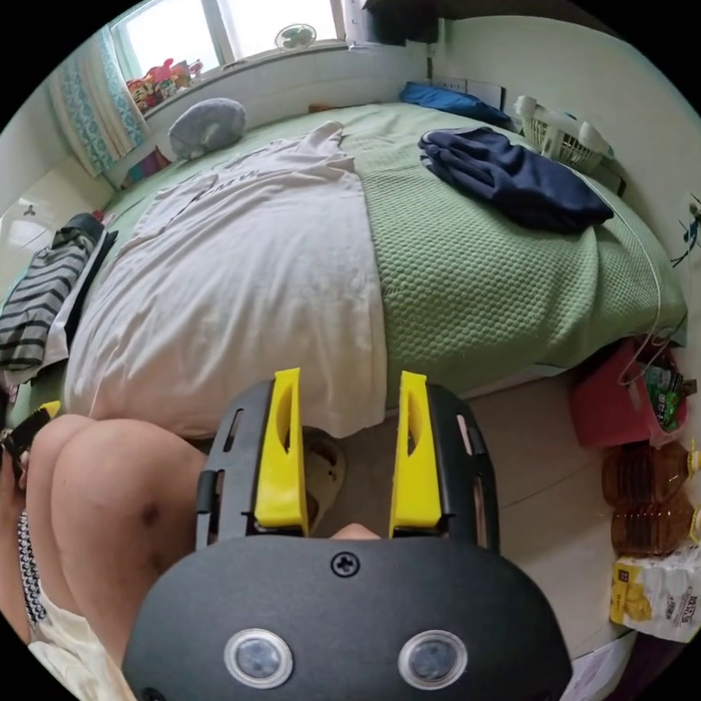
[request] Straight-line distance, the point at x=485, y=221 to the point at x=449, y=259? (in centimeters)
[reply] Around 9.6 cm, point to point.
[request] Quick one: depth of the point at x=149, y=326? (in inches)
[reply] The depth is 9.8 in.
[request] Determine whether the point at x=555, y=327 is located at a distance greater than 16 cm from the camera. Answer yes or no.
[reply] yes
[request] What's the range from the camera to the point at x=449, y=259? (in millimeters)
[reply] Depth: 233 mm.
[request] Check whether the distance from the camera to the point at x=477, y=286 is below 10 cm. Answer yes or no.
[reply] no
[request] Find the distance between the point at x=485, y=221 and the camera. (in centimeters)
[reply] 25.5 cm.
